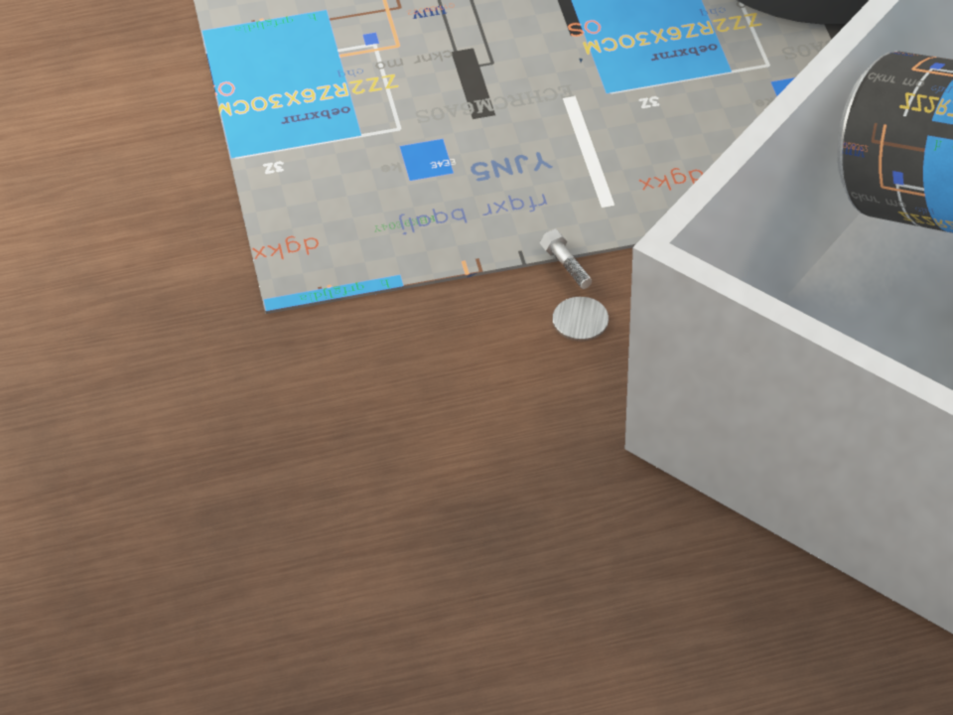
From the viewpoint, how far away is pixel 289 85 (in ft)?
3.830

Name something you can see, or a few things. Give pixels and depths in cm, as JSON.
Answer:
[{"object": "bolt", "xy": [565, 257], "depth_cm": 108.5}]

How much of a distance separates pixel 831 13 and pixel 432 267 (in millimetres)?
235

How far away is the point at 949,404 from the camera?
2.900 feet

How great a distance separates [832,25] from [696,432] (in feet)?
0.931

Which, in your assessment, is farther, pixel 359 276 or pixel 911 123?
pixel 359 276

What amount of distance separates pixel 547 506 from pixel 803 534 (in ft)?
0.336

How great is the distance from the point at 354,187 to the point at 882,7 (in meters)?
0.250

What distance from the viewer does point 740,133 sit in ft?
3.745

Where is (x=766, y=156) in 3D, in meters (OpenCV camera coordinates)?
(0.112, -0.077, 0.978)

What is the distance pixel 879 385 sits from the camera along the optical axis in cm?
89.6

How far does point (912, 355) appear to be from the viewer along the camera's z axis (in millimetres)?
1052

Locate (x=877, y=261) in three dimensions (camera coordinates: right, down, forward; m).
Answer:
(0.171, -0.041, 1.086)

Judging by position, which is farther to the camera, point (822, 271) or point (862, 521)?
point (822, 271)

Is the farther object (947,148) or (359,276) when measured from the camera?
(359,276)

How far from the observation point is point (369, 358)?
41.83 inches

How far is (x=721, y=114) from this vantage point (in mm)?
1150

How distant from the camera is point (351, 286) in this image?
3.564ft
